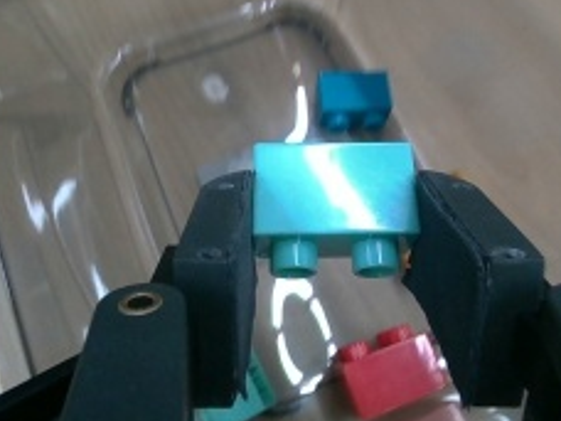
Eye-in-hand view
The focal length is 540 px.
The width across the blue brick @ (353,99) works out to 31 mm.
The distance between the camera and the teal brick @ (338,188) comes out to 99 mm.
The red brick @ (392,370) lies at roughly 177 mm from the camera.
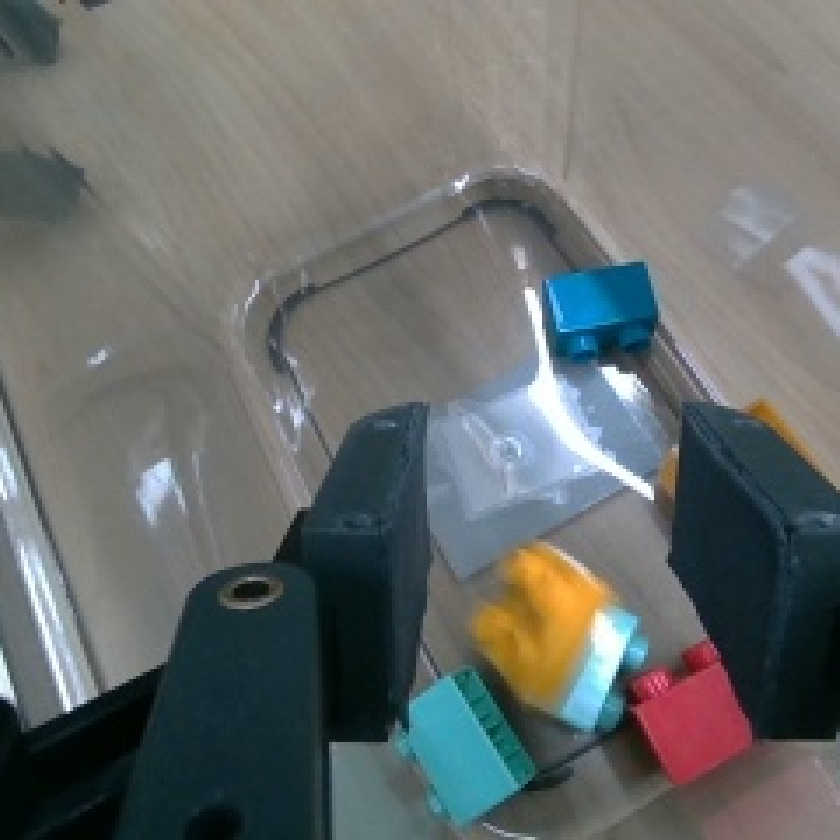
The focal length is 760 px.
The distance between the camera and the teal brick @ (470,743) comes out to 183 mm.
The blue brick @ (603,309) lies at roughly 226 mm from the camera.
